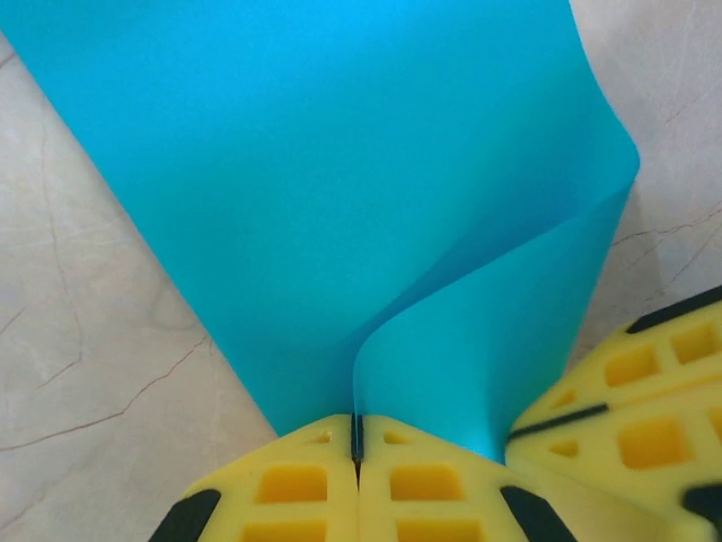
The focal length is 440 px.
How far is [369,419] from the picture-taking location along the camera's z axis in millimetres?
86

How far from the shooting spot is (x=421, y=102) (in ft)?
0.28

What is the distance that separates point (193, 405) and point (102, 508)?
0.03m

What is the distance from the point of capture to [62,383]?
0.07 m

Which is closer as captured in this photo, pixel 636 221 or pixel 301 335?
pixel 301 335

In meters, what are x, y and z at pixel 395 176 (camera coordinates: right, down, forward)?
(0.008, -0.018, 0.085)

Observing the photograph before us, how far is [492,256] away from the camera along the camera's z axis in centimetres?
9.4

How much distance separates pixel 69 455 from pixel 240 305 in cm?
4.0

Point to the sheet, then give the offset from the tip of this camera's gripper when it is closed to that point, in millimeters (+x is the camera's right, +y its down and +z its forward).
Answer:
[339, 169], offset (-4, -54, -11)

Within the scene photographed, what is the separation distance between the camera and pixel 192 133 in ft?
0.24

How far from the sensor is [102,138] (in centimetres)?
7.0

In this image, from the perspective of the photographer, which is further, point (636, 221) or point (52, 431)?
point (636, 221)

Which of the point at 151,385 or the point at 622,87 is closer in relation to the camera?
the point at 151,385

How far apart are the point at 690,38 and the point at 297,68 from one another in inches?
3.77

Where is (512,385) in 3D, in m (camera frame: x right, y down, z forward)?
(0.034, 0.025, 0.096)

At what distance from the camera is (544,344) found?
99 mm

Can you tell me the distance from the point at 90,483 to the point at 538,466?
0.08 m

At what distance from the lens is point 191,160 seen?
0.243 ft
